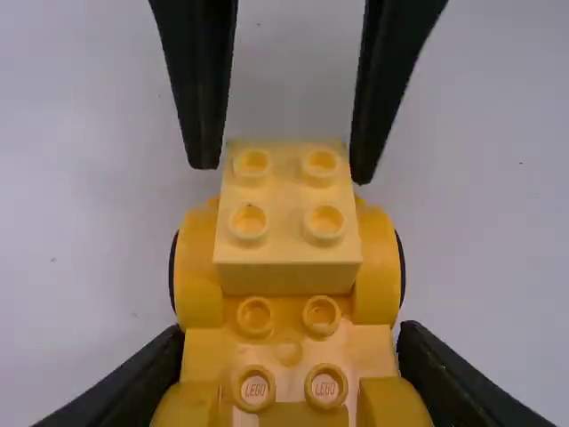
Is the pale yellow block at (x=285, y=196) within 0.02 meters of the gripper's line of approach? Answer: No
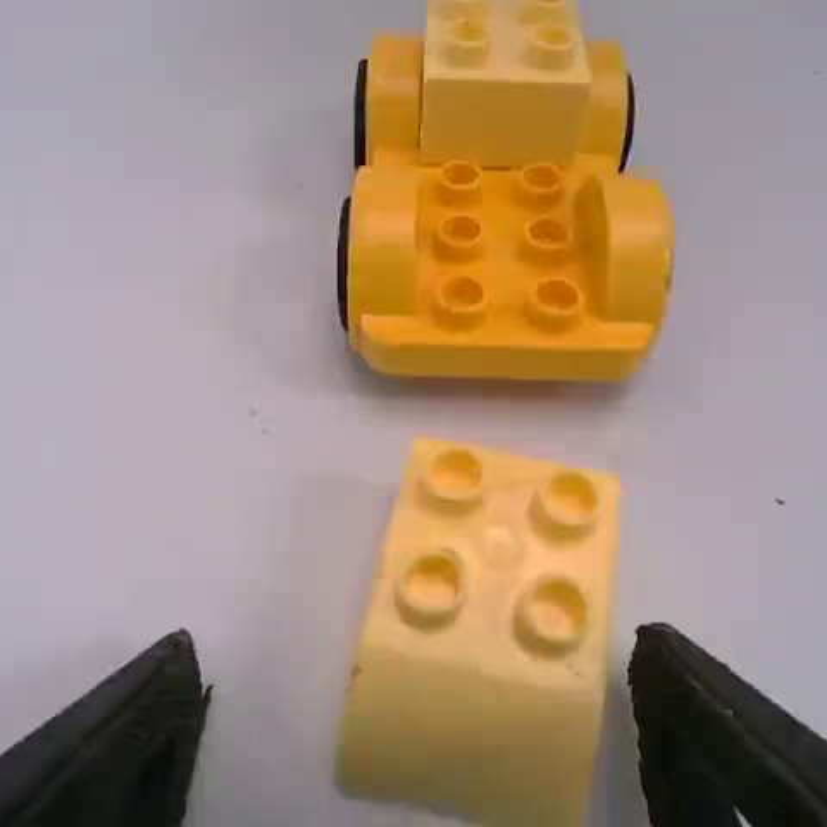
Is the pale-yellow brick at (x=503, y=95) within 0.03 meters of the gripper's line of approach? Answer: No
